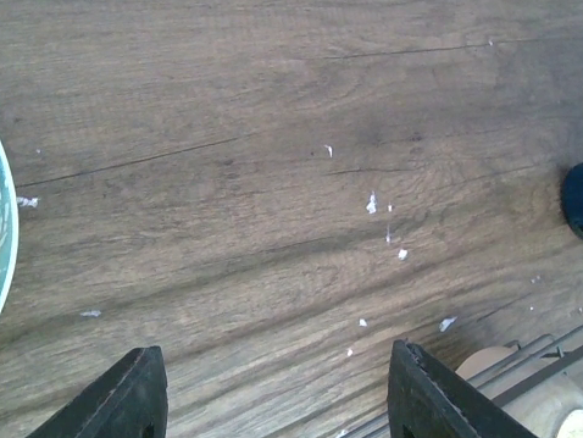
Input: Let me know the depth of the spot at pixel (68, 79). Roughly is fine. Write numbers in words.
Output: two hundred seventy millimetres
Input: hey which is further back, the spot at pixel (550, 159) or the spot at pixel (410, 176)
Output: the spot at pixel (550, 159)
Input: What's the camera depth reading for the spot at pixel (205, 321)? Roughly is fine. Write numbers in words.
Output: two hundred ninety millimetres
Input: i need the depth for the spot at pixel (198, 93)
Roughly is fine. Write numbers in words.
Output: three hundred eight millimetres
